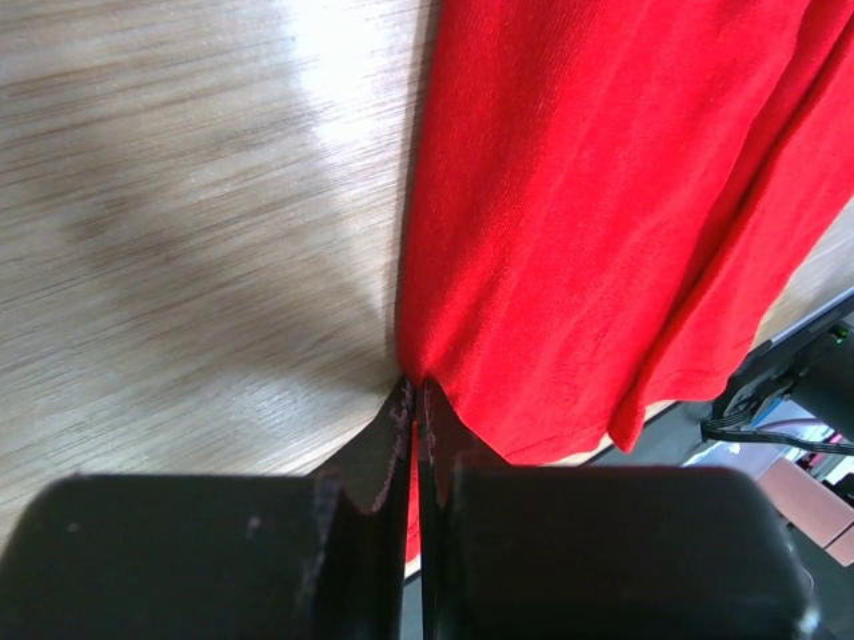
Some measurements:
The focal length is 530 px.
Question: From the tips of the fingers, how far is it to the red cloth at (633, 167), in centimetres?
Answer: 9 centimetres

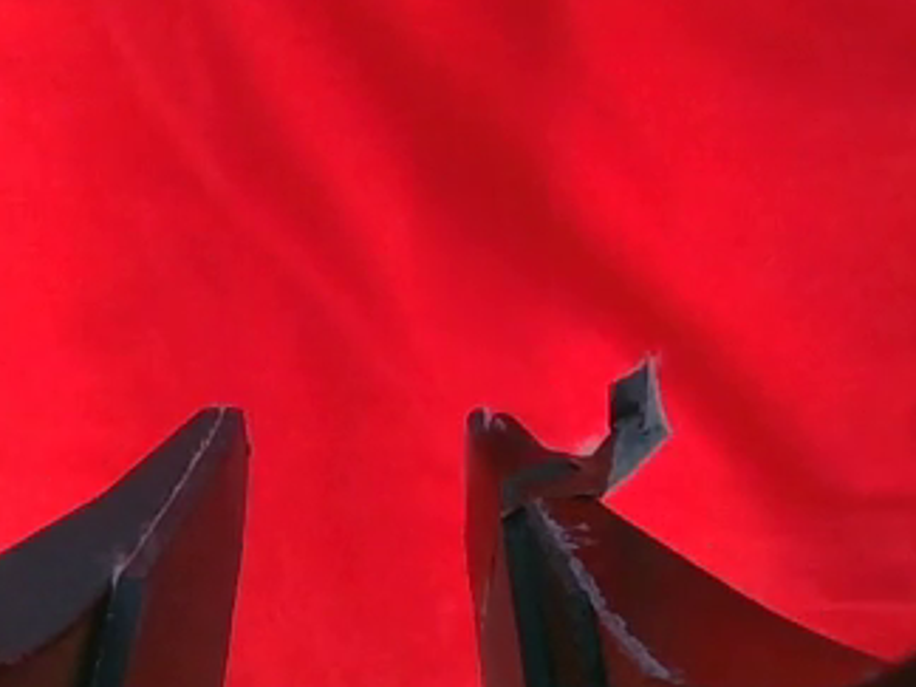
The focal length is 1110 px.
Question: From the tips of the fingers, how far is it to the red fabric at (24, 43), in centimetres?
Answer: 15 centimetres

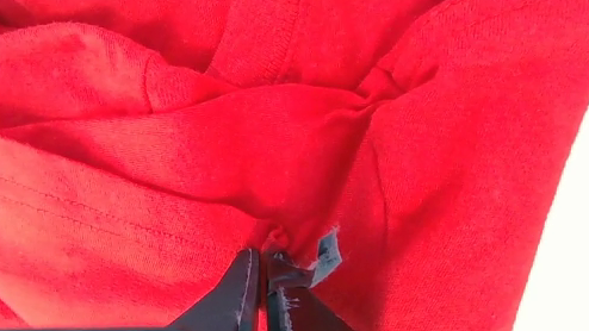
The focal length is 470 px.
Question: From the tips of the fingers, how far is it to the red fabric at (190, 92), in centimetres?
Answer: 6 centimetres

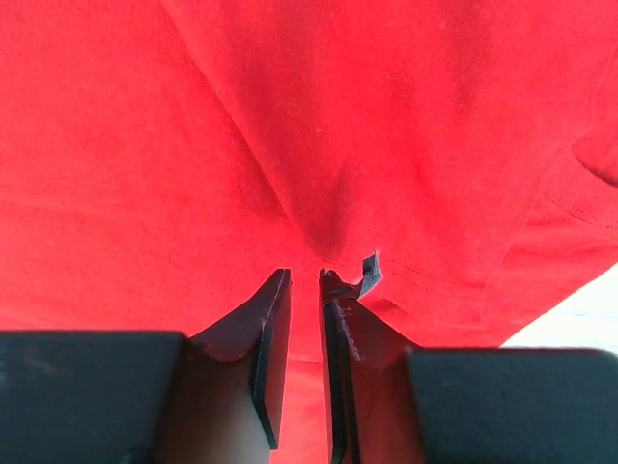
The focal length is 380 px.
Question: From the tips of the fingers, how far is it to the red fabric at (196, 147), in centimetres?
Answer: 7 centimetres

